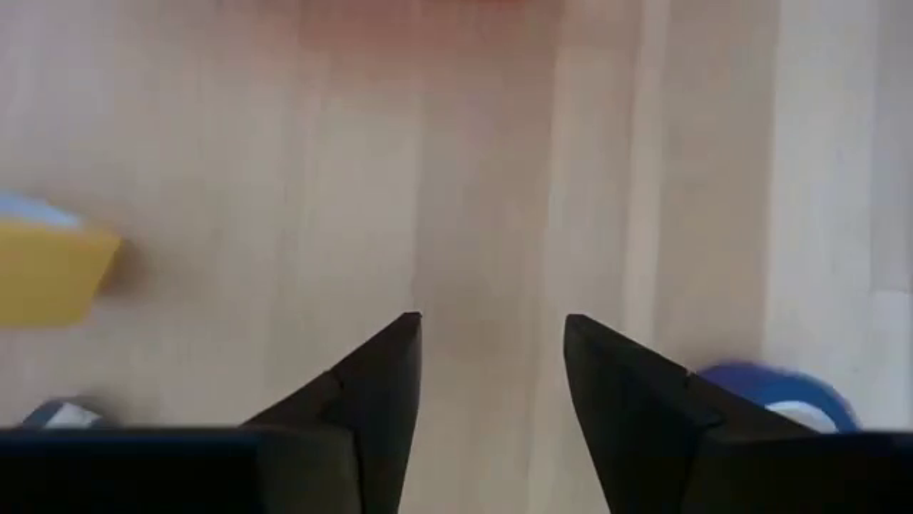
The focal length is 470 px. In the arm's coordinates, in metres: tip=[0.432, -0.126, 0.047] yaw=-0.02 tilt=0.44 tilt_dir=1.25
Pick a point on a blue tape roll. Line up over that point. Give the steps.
Blue tape roll: at (778, 396)
Spot straight below the gripper: (463, 318)
Error right in the image ≈ 0.114 m
Error up in the image ≈ -0.028 m
Image right, in the arm's axes = (cos(yaw), sin(yaw)) = (cos(-0.02), sin(-0.02)) = (1.000, -0.020)
Image up, in the arm's axes = (-sin(yaw), cos(yaw)) = (0.020, 1.000)
Move = error right · image right + error up · image up = 0.114 · (1.000, -0.020) + (-0.028) · (0.020, 1.000) = (0.113, -0.030) m
Goal = tip + move = (0.432, -0.126) + (0.113, -0.030) = (0.545, -0.156) m
Distance to move = √(0.113² + (-0.030)²) = 0.117 m
Lined up already (within 0.02 m)? 0.117 ≥ 0.02, so no
